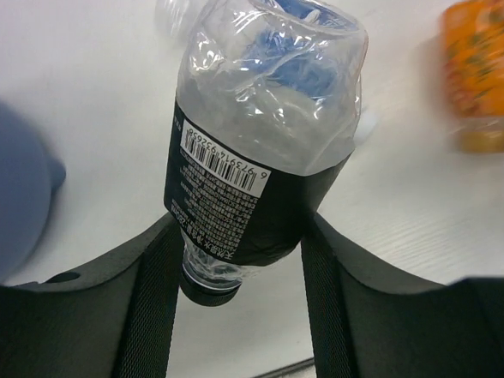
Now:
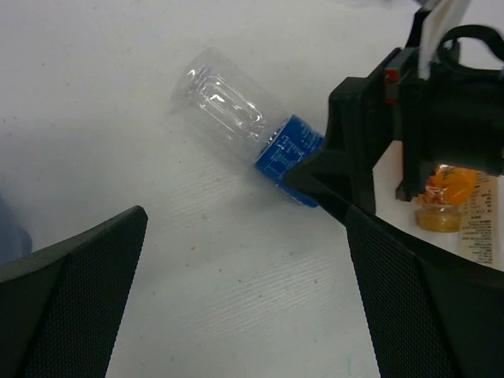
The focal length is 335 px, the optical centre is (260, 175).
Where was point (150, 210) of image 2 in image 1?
[155, 153]
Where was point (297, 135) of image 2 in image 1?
hidden
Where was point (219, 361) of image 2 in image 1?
hidden
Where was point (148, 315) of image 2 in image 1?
hidden
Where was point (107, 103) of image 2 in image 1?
[120, 64]
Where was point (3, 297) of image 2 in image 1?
on the gripper
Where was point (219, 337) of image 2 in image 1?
hidden
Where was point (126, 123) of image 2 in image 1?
[135, 79]
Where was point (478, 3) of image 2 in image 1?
out of view
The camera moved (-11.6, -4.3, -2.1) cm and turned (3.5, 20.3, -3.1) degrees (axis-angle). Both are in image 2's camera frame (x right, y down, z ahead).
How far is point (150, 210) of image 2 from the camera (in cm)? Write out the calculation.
Match in image 1: (155, 153)
Lens distortion: small
Corrected for the turn = (155, 153) rotated by (-3.5, -20.3, 3.1) degrees = (3, 161)
Parallax in x = 3 - 150 = -147 px
Pixels from centre = 3 - 260 = -257 px
Depth = (focal length * move right - pixels from centre * move ahead) / parallax = (335 * (-11.6) - (-257) * (-2.1)) / (-147) = (-3886 - 539.7) / (-147) = -4425.7 / (-147) = 30.1 cm
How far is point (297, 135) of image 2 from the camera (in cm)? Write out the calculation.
Match in image 1: hidden, so can't triangulate
Estimated depth ~ 28.1 cm
